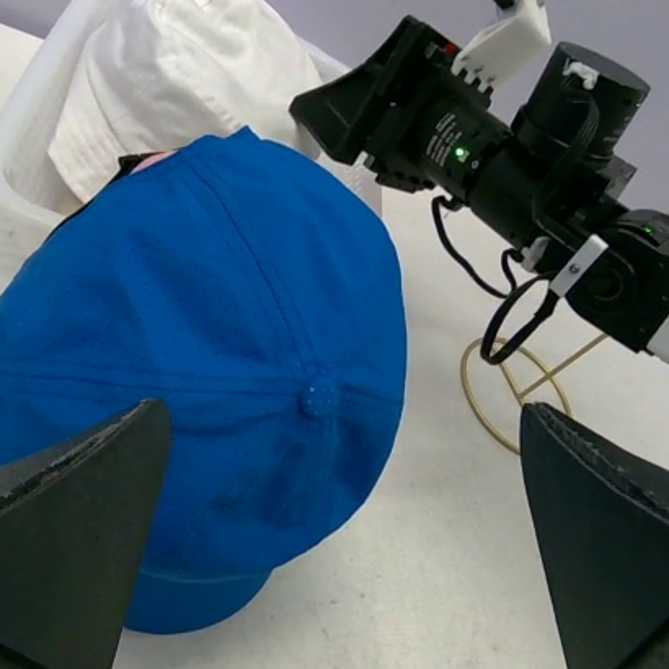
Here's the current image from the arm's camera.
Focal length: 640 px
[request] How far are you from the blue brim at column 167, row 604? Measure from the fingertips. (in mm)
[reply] 248 millimetres.
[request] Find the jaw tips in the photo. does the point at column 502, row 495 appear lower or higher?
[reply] Lower.
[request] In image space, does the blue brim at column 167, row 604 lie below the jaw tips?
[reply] Yes.
